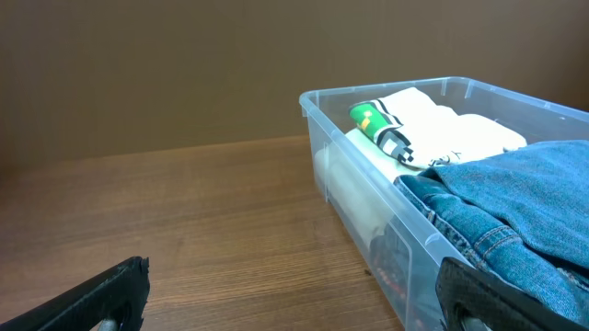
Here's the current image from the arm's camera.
Which is nearer to the camera, would you say: pixel column 403, row 45 or pixel column 78, row 312? Pixel column 78, row 312
Which is nearer to the camera, would you say: pixel column 157, row 230 or pixel column 163, row 42? Pixel column 157, row 230
Roughly how far is pixel column 78, row 312 from pixel column 157, row 230 in the actual scene? 13.7 inches
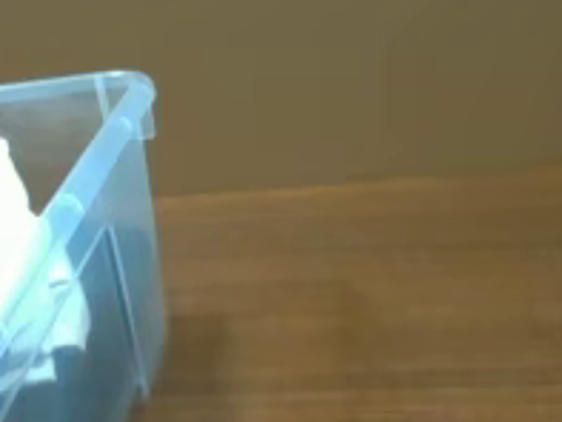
Which is nearer to the camera, would you say: pixel column 269, row 297 or pixel column 98, row 212? Pixel column 98, row 212
Which is nearer to the camera, would you say: pixel column 534, row 69 or pixel column 161, row 392? Pixel column 161, row 392
Roughly how far is pixel column 269, row 297 from pixel column 98, row 212 in the actual scene? 6.7 inches
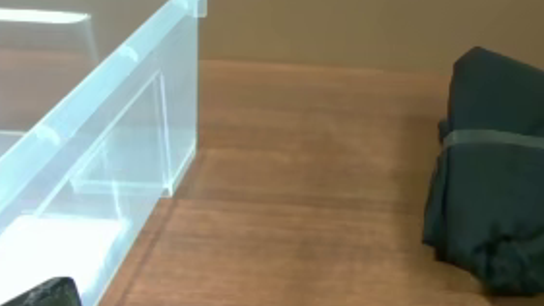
Which is nearer to the camera, would you say: pixel column 434, row 8 or pixel column 291, row 157? Pixel column 291, row 157
Which is nearer to the camera, would you say: pixel column 345, row 148 or pixel column 504, row 252? Pixel column 504, row 252
Roughly how far is pixel column 291, row 157 from pixel column 399, row 90 in the actual scene? 5.9 inches
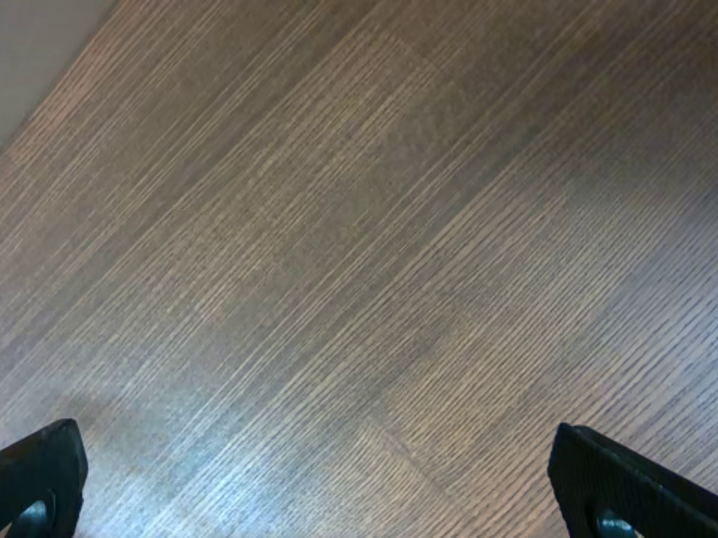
Which is nearer to the camera, would you say: pixel column 566, row 504 or pixel column 249, row 275? Pixel column 566, row 504
Roughly how far is pixel column 249, row 275 from pixel column 452, row 438 in the actual scene? 5.7 inches
